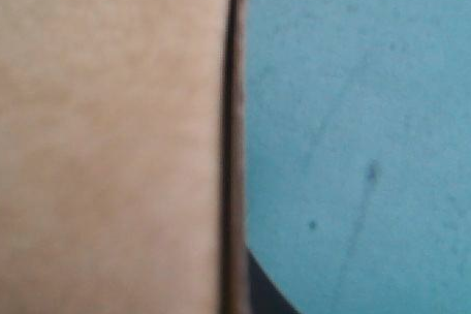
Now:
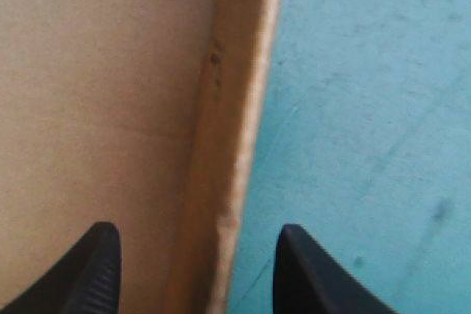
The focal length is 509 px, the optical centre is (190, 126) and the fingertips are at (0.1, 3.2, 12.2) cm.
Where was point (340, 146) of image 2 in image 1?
[280, 127]
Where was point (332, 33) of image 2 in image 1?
[257, 35]
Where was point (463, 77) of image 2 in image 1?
[367, 56]
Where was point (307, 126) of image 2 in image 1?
[251, 114]
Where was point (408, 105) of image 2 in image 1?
[328, 86]
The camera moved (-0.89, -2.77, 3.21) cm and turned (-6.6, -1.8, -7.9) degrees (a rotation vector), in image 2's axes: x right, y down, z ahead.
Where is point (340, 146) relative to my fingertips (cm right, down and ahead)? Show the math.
In image 1: (280, 127)
Lens distortion: small
Corrected for the turn = (280, 127) rotated by (6.6, 1.8, 7.9) degrees = (300, 82)
Parallax in y = 82 − 146 = -64 px
Pixels from centre = 82 − 126 = -44 px
Depth = (focal length × move down − pixels from centre × move ahead) ÷ parallax = (509 × (-2.77) − (-44) × 3.21) ÷ (-64) = (-1409.93 − (-141.24)) ÷ (-64) = -1268.69 ÷ (-64) = 19.8 cm
Right of the camera = (x − centre x) × depth ÷ focal length = (340 − 190) × 19.8 ÷ 509 = 5.8 cm
Down from the camera = (y − centre y) × depth ÷ focal length = (146 − 126) × 19.8 ÷ 509 = 0.8 cm
Offset = (right, down, depth) − fingertips = (5.8, 0.8, 19.8) − (0.1, 3.2, 12.2) = (5.7, -2.4, 7.6) cm
Would the fingertips close on that exact spot? no
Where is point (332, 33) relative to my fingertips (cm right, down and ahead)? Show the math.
In image 1: (257, 35)
Lens distortion: small
Corrected for the turn = (257, 35) rotated by (6.6, 1.8, 7.9) degrees = (292, -16)
Parallax in y = -16 − 33 = -49 px
Pixels from centre = -16 − 126 = -142 px
Depth = (focal length × move down − pixels from centre × move ahead) ÷ parallax = (509 × (-2.77) − (-142) × 3.21) ÷ (-49) = (-1409.93 − (-455.82)) ÷ (-49) = -954.11 ÷ (-49) = 19.5 cm
Right of the camera = (x − centre x) × depth ÷ focal length = (332 − 190) × 19.5 ÷ 509 = 5.4 cm
Down from the camera = (y − centre y) × depth ÷ focal length = (33 − 126) × 19.5 ÷ 509 = -3.6 cm
Offset = (right, down, depth) − fingertips = (5.4, -3.6, 19.5) − (0.1, 3.2, 12.2) = (5.3, -6.8, 7.3) cm
Would the fingertips close on that exact spot? no
